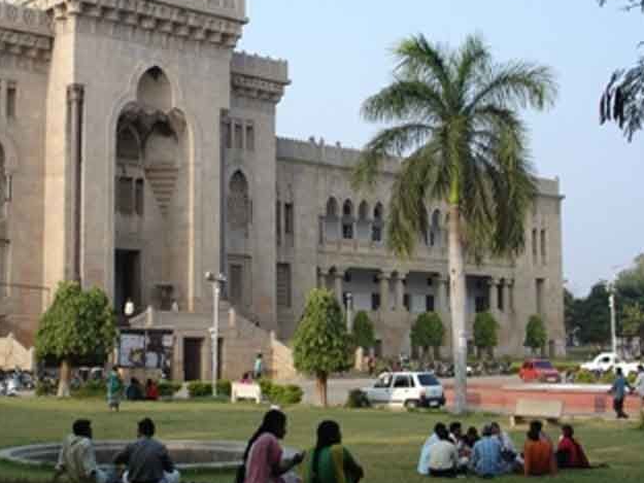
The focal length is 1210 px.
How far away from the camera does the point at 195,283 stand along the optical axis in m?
48.8

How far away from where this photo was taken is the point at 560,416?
25.3 m

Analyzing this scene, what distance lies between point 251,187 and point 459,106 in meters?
24.7

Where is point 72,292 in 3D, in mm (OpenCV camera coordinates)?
(-7484, 1548, 35858)

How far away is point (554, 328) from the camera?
2943 inches

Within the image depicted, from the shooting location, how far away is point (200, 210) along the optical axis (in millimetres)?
49289

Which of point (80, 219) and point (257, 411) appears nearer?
point (257, 411)

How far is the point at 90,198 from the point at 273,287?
1199 cm

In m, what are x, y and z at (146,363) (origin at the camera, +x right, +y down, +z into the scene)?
(-5.94, 4.13, 40.65)

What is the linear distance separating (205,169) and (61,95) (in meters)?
7.00

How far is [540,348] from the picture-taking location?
71530 mm

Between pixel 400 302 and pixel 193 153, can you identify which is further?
pixel 400 302

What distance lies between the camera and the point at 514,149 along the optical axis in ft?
97.3

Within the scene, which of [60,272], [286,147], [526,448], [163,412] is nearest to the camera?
[526,448]

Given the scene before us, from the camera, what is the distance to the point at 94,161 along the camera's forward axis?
150 ft

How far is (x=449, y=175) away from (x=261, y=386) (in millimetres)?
9906

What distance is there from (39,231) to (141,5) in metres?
9.68

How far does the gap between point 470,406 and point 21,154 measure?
20660 mm

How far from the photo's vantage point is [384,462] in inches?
707

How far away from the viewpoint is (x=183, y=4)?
4826 cm

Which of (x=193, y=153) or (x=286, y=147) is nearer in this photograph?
(x=193, y=153)

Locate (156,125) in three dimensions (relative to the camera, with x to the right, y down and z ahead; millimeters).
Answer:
(-6916, -4861, 50021)

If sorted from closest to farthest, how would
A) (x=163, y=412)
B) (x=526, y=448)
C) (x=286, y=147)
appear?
(x=526, y=448), (x=163, y=412), (x=286, y=147)
